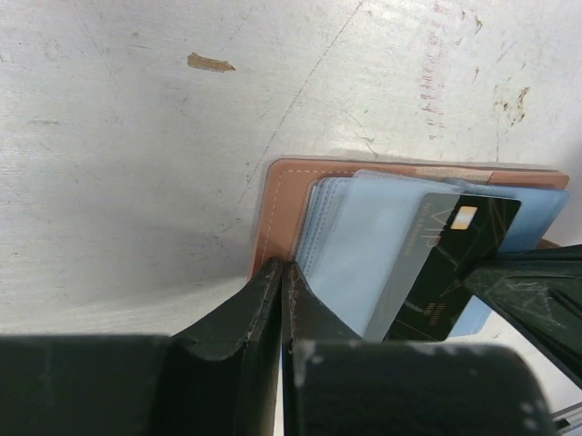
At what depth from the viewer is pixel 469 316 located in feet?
0.696

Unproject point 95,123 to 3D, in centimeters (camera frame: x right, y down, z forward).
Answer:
(-5.0, -2.4, 10.2)

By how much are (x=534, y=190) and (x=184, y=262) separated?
0.523 feet

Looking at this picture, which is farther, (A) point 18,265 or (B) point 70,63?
(A) point 18,265

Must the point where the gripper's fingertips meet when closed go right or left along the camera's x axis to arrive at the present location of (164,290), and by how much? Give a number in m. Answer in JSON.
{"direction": "left", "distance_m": 0.042}

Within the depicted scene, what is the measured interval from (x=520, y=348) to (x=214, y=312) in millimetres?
313

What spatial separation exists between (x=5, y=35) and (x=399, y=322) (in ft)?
0.591

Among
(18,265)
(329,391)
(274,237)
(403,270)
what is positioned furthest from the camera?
(403,270)

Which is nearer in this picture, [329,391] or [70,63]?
[329,391]

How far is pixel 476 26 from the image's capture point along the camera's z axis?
131 mm

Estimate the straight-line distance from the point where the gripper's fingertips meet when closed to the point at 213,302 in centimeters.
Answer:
3.1

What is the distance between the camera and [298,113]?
0.123m

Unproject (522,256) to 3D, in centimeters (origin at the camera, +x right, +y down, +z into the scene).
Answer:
(10.8, 1.8, 18.1)

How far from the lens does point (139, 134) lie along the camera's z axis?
10.7cm

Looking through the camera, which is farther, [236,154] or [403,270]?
[403,270]

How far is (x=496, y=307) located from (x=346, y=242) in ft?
0.282

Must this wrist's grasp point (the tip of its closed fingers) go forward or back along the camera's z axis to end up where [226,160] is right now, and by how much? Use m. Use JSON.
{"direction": "back", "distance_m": 0.027}

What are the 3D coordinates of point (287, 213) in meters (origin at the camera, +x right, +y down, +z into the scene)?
(-0.001, -0.002, 0.139)

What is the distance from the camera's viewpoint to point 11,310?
12.1 cm

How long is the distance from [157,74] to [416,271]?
0.132 metres

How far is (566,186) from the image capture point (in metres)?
0.203

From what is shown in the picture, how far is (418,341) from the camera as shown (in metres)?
0.210

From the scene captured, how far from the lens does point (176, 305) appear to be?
0.480 feet

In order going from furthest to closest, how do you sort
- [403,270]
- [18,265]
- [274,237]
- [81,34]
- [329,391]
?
[403,270]
[274,237]
[18,265]
[81,34]
[329,391]

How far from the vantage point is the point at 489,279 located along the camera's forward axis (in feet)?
0.587

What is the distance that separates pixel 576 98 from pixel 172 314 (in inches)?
7.62

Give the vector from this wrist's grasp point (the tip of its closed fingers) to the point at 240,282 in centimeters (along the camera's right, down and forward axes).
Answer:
(-1.6, 0.6, 0.3)
